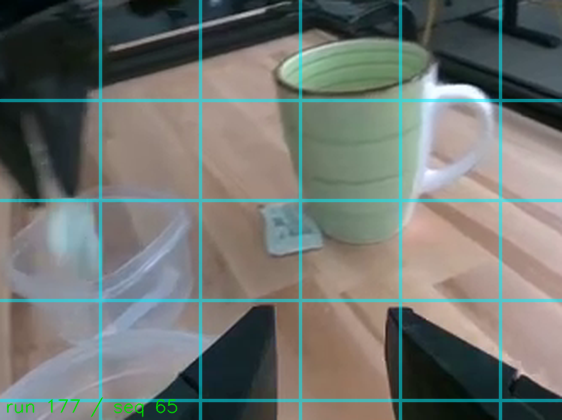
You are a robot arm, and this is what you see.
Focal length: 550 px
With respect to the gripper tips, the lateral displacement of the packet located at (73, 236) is 13 cm to the left.
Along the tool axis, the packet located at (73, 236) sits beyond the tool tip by 18 cm.
